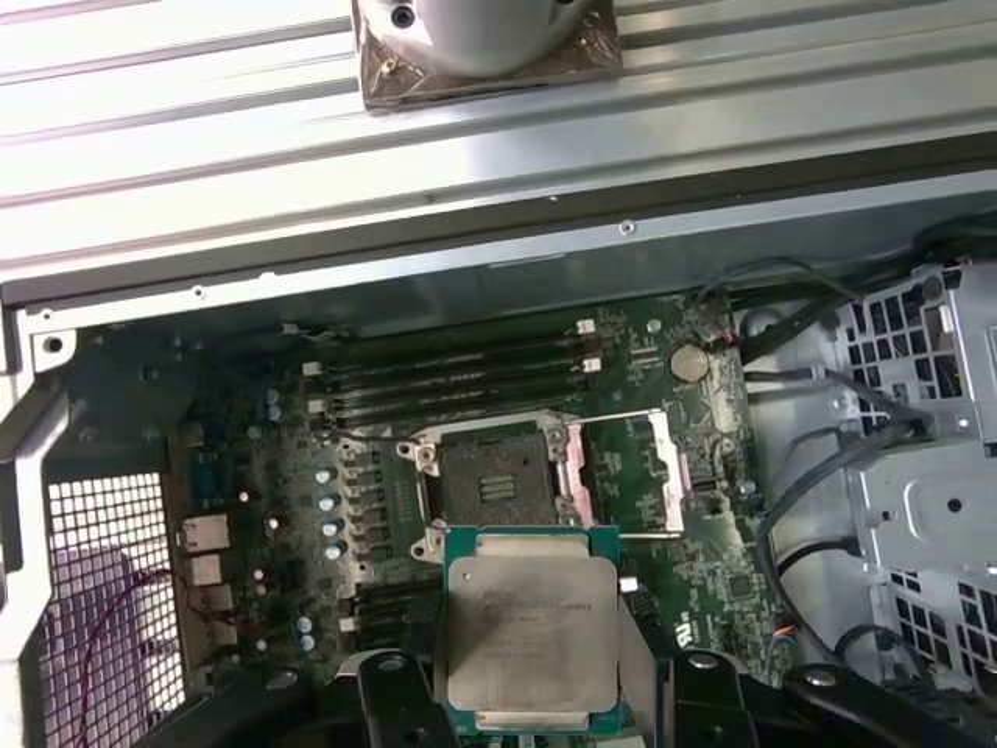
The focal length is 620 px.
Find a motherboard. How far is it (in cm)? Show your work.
Position in the image: (340, 451)
Edges: (184, 522), (758, 480)
Size in pixels = sqrt((758 - 184)^2 + (522 - 480)^2) = 576 px
Actual size ≈ 30.1 cm
Depth = focal length * actual size / size in pixels = 620 * 30.1 / 576 = 32.4 cm
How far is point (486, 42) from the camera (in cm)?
34.1
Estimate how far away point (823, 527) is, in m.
0.344
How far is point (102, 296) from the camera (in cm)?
19.7
